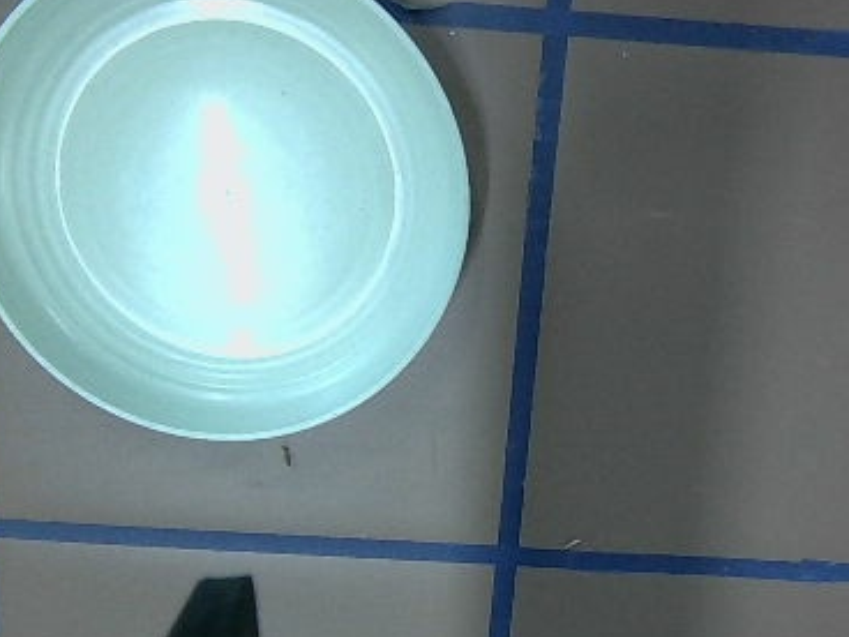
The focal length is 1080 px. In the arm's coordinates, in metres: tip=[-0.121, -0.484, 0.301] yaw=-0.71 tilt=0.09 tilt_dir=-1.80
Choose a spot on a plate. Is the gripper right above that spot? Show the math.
Plate: pixel (215, 176)
Where the gripper would land: (514, 221)
Error right in the picture ≈ -0.120 m
Error up in the picture ≈ 0.023 m
Picture right, in the arm's axes = (cos(yaw), sin(yaw)) = (cos(-0.71), sin(-0.71)) = (0.758, -0.652)
Picture up, in the arm's axes = (-sin(yaw), cos(yaw)) = (0.652, 0.758)
Move = error right × picture right + error up × picture up = -0.120 × (0.758, -0.652) + 0.023 × (0.652, 0.758) = (-0.076, 0.096) m
New position = tip + move = (-0.121, -0.484) + (-0.076, 0.096) = (-0.197, -0.388) m
Distance to move = √((-0.076)² + 0.096²) = 0.122 m
Lined up (within 0.02 m)? 0.122 ≥ 0.02, so no
